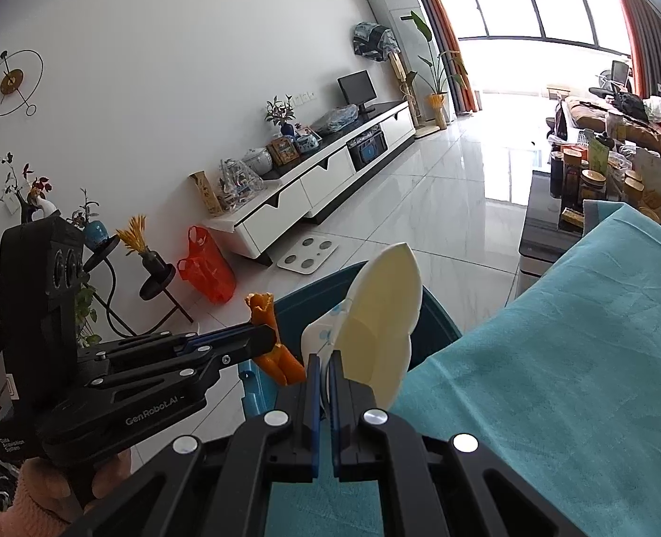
Q1. depth of the orange peel at 278,349
I need it in cm.
A1. 19

Q2. depth of the flattened paper cup at 378,314
I need it in cm.
A2. 13

Q3. depth of point 446,205
I need it in cm.
A3. 156

Q4. depth of point 331,152
I need it in cm.
A4. 176

Q5. depth of point 124,149
I need it in cm.
A5. 117

